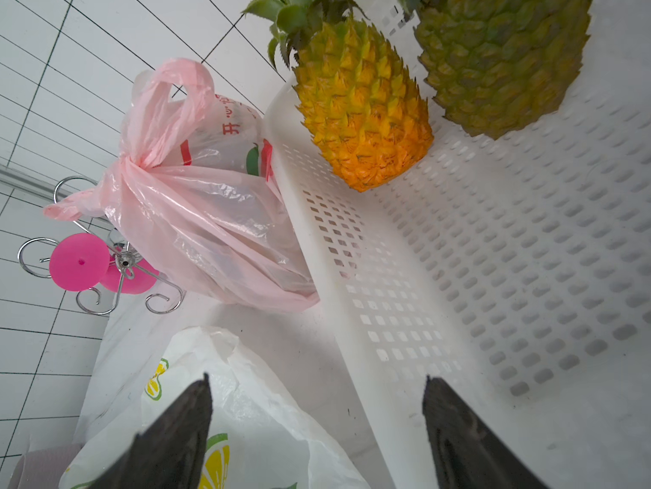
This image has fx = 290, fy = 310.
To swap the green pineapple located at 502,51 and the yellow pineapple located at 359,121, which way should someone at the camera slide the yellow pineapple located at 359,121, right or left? right
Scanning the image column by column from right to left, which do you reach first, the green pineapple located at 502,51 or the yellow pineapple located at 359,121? the green pineapple
